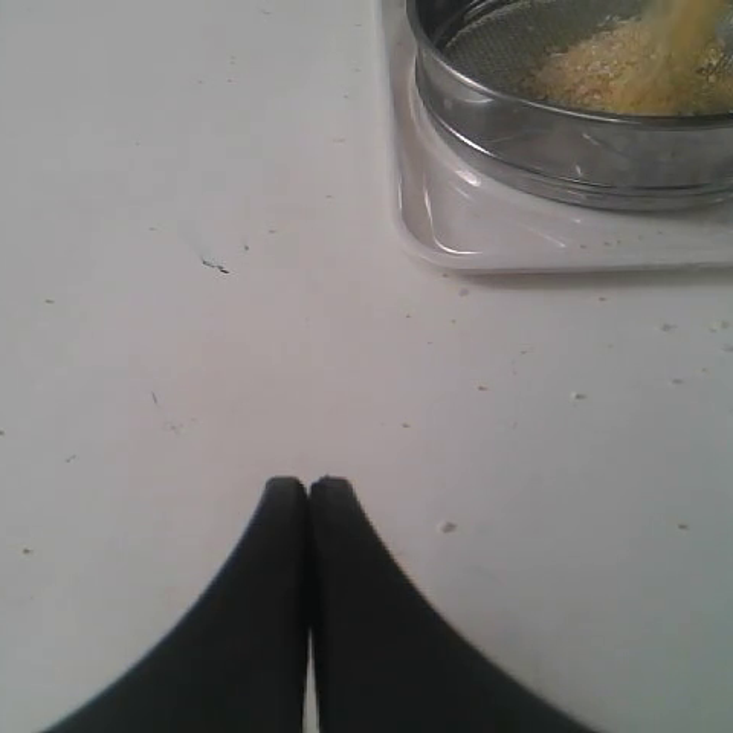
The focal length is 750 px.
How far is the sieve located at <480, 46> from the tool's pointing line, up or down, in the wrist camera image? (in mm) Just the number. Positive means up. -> 73
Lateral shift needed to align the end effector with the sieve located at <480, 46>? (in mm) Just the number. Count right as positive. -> 99
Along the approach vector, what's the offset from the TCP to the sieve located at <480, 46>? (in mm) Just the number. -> 342
